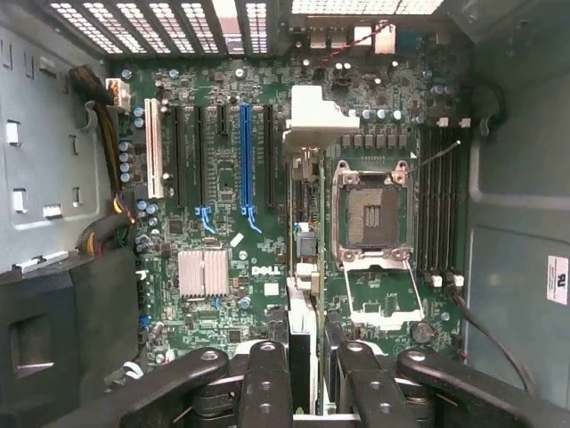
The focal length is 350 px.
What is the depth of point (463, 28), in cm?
26.7
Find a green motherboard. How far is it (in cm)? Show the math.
Position in the image: (200, 222)
Endpoints: (138, 208), (465, 194)
Size in pixels = √((465 - 138)² + (208 - 194)²) = 327 px
Actual size ≈ 30.3 cm
Distance = focal length × actual size / size in pixels = 350 × 30.3 / 327 = 32.4 cm
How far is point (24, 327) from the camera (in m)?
0.192
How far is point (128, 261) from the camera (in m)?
0.292
